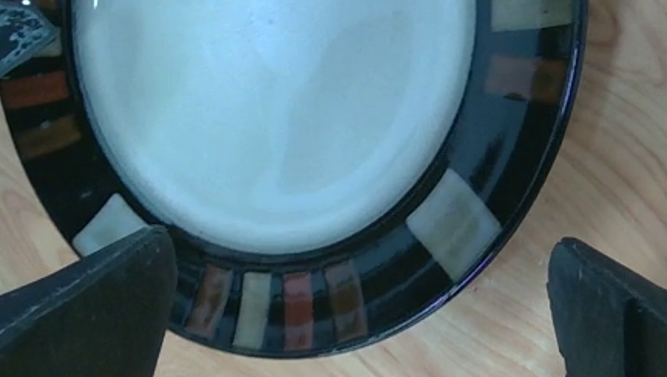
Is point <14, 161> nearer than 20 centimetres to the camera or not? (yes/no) no
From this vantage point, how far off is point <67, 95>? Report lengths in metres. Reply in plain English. Point <67, 95> is at a depth of 0.265 metres.
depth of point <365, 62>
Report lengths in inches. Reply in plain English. Point <365, 62> sits 8.3 inches from the camera.
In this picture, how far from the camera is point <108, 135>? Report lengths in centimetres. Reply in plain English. Point <108, 135> appears at a camera distance of 26.4 centimetres.
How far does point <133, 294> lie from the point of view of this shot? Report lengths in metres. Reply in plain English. The estimated depth of point <133, 294> from the camera is 0.129 metres.
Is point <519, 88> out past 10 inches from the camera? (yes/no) no
